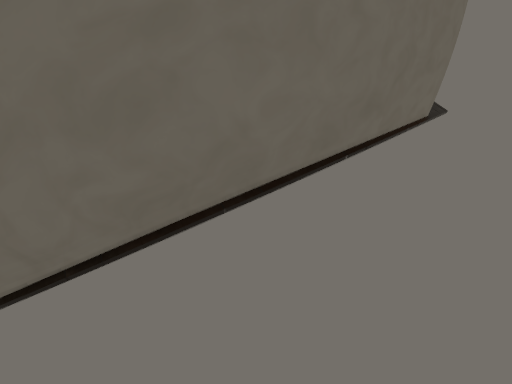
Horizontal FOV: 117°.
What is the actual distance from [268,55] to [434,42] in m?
2.28

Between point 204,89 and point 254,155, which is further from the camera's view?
point 254,155

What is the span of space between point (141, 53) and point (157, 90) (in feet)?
0.67

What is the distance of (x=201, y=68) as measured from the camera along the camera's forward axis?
3.579 ft

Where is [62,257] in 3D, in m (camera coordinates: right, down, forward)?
(-1.325, 0.449, 1.315)

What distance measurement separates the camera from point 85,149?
1.01m

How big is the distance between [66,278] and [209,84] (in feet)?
5.34

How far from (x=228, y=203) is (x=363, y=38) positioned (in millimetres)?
1610

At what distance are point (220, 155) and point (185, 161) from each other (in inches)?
9.22

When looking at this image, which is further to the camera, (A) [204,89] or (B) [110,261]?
(B) [110,261]

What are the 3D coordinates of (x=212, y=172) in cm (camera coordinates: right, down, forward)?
(-28.5, -12.8, 161.8)

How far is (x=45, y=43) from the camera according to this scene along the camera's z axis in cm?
60.0

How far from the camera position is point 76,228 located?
1.26 meters

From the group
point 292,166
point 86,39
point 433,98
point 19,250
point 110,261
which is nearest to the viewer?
point 86,39

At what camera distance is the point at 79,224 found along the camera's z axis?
1256mm

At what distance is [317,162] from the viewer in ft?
7.33

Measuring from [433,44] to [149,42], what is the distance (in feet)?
9.45

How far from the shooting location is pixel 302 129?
1814 mm

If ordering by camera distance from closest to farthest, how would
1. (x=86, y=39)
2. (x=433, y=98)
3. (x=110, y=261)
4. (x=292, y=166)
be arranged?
(x=86, y=39) → (x=110, y=261) → (x=292, y=166) → (x=433, y=98)

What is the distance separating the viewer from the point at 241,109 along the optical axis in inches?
55.01

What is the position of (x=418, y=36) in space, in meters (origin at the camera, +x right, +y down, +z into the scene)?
(1.591, -1.522, 1.751)

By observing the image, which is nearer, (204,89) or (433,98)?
(204,89)

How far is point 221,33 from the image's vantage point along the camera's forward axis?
1010mm
